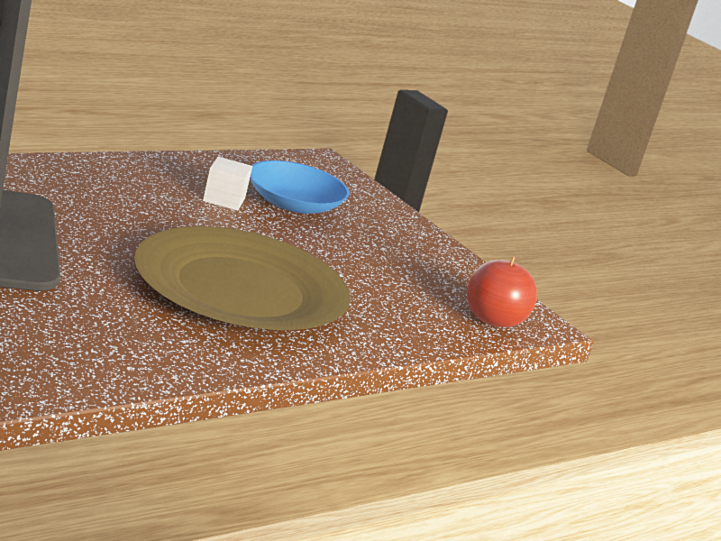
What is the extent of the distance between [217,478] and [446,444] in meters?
0.509

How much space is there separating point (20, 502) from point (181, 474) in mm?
296

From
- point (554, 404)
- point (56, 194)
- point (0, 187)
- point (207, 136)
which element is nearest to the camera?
point (0, 187)

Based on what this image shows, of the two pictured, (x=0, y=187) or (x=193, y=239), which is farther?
(x=193, y=239)

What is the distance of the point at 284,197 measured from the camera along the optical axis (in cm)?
170.4

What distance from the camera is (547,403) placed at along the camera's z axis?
298.5 centimetres

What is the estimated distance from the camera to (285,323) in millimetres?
1442

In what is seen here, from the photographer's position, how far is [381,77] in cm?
488.4

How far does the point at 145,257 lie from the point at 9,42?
0.359 m

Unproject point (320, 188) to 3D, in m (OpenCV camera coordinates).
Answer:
(-0.052, -0.105, 1.807)

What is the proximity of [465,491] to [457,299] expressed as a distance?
59.5 centimetres

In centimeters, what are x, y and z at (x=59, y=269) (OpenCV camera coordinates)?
(-30.8, -0.1, 143.5)

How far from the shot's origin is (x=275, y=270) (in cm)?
157.0

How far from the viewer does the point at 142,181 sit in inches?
67.60

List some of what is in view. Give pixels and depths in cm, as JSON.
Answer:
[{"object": "bowl", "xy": [297, 187], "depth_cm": 180.9}, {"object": "cube", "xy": [227, 183], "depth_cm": 169.7}]

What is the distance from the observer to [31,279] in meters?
1.399

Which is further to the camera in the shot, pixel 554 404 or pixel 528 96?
pixel 528 96

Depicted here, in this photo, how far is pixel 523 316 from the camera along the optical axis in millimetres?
1564
